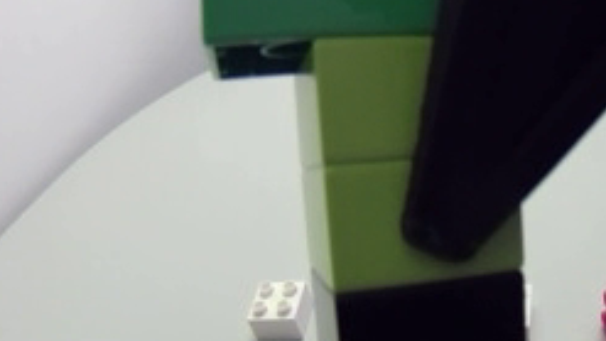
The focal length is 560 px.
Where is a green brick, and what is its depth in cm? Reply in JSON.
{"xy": [359, 89], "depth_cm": 7.8}
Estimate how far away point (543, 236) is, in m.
0.353
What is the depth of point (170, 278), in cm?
40.4
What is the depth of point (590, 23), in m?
0.075
